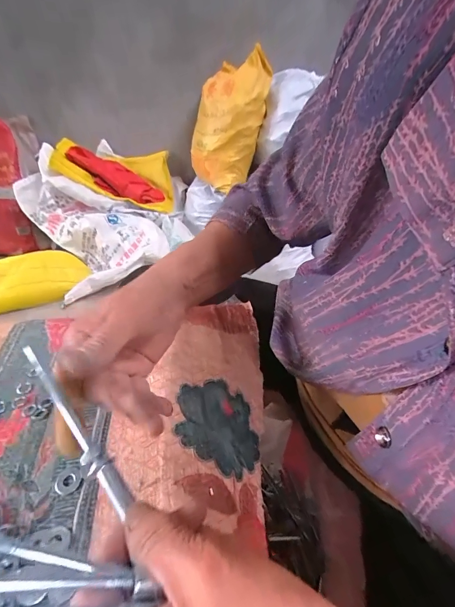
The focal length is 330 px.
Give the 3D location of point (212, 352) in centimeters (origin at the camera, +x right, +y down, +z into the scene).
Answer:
(-1.7, 5.5, 36.4)

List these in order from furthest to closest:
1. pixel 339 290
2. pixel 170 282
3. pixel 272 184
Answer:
pixel 272 184, pixel 170 282, pixel 339 290

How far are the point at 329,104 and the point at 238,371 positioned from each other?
0.831 ft

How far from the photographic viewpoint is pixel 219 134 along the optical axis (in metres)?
1.54

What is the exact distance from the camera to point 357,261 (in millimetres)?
234

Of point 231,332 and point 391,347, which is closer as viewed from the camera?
point 391,347

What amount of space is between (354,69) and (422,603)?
0.42m

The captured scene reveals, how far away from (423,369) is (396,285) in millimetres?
57

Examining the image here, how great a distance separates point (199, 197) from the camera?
1634mm

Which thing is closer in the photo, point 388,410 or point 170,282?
point 388,410

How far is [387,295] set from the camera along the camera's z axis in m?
0.22

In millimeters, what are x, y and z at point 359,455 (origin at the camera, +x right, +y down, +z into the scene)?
(105, 120, 259)

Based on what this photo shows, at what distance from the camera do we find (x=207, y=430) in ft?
0.92

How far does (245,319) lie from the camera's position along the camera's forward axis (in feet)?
1.40

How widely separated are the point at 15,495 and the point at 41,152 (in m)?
1.64

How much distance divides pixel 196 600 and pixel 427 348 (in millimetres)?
181

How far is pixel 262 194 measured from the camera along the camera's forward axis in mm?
374

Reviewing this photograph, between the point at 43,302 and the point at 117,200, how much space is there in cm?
56.0

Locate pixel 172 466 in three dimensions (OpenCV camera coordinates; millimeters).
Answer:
(-42, 124, 248)

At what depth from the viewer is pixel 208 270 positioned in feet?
1.06

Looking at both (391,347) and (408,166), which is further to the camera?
(391,347)

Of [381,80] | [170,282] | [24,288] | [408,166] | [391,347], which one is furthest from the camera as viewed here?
[24,288]

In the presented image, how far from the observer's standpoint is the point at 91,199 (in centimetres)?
143.8
